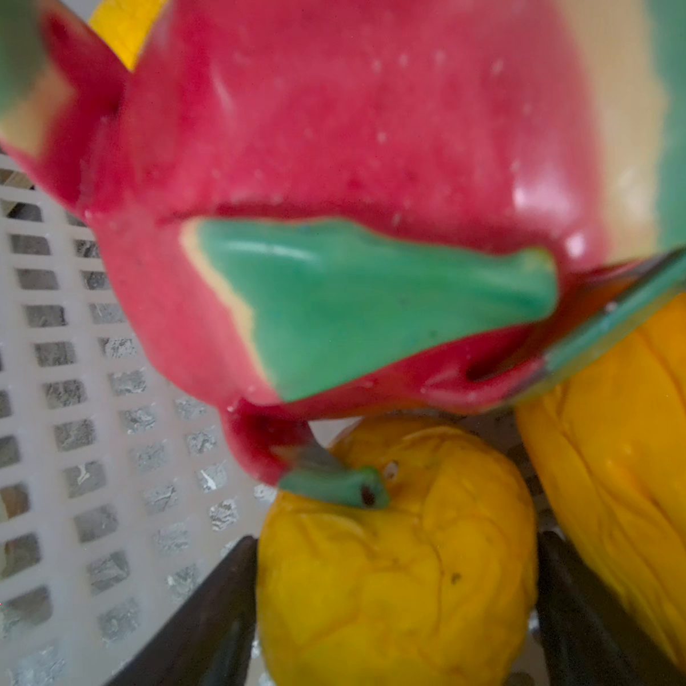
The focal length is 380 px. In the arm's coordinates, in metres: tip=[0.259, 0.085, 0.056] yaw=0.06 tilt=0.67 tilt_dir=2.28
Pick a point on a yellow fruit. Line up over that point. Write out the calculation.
Yellow fruit: pixel (393, 565)
Where the gripper would land: (389, 555)
Gap right in the image ≈ 0.013 m
Gap up in the image ≈ 0.010 m, ignoring height (the point only appears below the landing spot because of the viewpoint)
Image right, in the arm's axes = (cos(yaw), sin(yaw)) = (cos(0.06), sin(0.06)) = (0.998, 0.060)
Image up, in the arm's axes = (-sin(yaw), cos(yaw)) = (-0.060, 0.998)
Move = gap right * image right + gap up * image up = 0.013 * (0.998, 0.060) + 0.010 * (-0.060, 0.998) = (0.012, 0.011) m
Target = tip + move = (0.259, 0.085) + (0.012, 0.011) = (0.271, 0.096) m
Length of the move = sqrt(0.012^2 + 0.011^2) = 0.016 m
Lined up to begin with (within 0.02 m)? 0.016 < 0.02, so yes
